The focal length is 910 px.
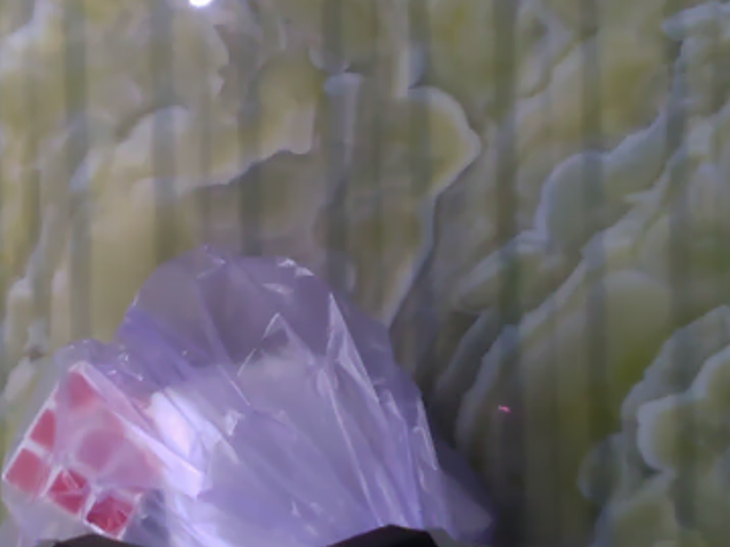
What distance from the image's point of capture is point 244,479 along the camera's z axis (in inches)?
12.41

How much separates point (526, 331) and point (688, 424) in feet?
0.287

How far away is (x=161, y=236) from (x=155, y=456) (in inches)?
5.12

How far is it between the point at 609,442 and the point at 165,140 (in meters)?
0.251

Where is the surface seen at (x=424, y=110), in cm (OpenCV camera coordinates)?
(2.8, -7.6, 43.6)

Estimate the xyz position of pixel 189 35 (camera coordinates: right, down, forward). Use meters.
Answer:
(-0.081, -0.111, 0.422)

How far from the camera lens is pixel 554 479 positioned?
441mm

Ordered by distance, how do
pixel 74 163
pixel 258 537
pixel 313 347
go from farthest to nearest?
pixel 74 163, pixel 313 347, pixel 258 537

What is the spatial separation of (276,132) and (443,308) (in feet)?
0.372

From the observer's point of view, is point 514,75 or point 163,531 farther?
point 514,75

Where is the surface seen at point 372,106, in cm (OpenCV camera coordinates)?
(0.3, -7.8, 43.2)

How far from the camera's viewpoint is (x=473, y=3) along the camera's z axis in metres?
0.440

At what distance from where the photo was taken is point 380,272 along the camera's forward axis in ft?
1.416

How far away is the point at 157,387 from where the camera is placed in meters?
0.330

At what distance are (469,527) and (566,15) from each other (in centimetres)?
24.0

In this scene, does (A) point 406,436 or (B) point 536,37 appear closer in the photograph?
(A) point 406,436

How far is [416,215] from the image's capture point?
43.4cm

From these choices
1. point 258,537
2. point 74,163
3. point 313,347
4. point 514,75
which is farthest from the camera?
point 514,75

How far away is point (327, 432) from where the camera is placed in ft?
1.087

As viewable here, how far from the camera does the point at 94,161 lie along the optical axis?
0.414m

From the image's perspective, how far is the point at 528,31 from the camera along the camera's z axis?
44.4cm

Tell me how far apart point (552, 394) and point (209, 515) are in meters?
0.191

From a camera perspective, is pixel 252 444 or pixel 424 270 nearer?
pixel 252 444
